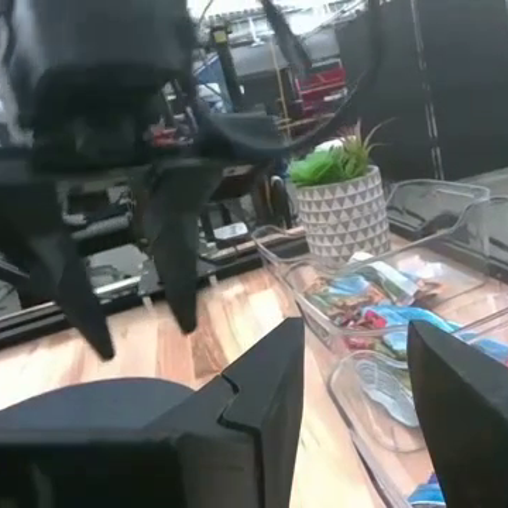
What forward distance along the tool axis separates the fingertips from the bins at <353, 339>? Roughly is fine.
10 inches.
